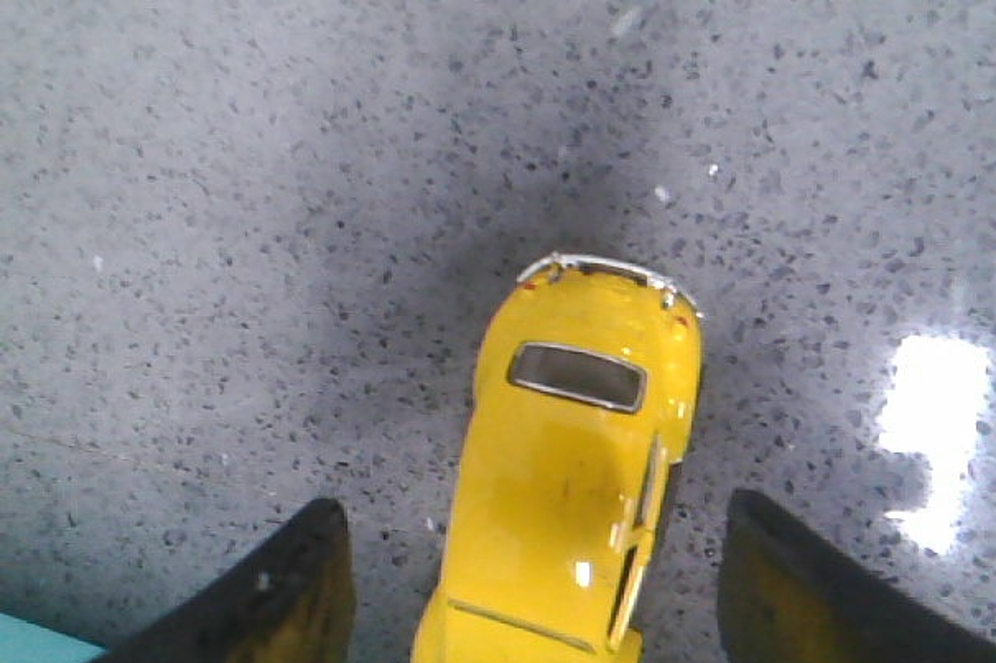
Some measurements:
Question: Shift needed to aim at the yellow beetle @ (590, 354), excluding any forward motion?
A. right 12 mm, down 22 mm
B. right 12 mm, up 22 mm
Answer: B

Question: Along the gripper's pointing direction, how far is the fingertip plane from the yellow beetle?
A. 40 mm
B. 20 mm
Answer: A

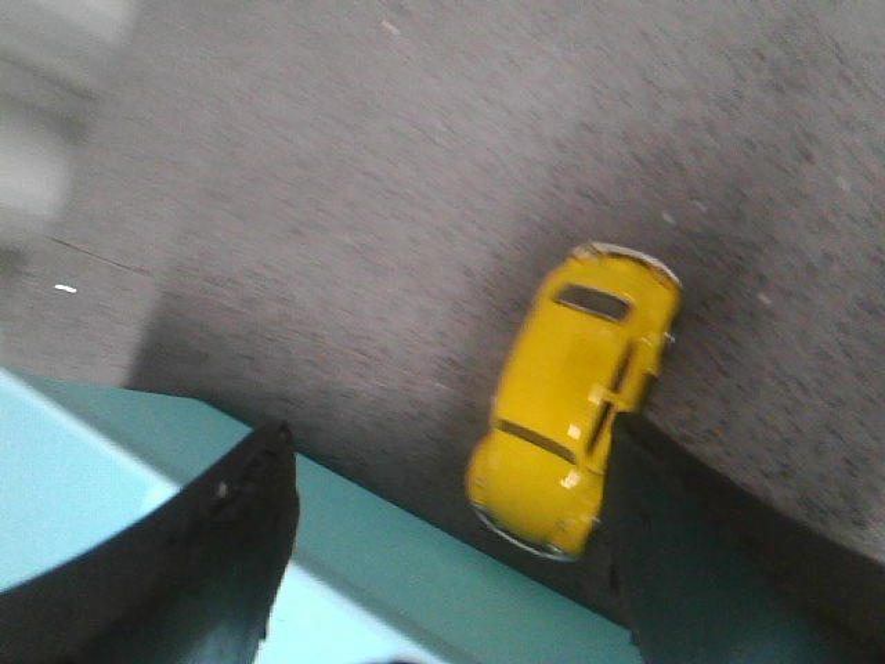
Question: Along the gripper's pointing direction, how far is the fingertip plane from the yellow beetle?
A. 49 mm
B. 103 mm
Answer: B

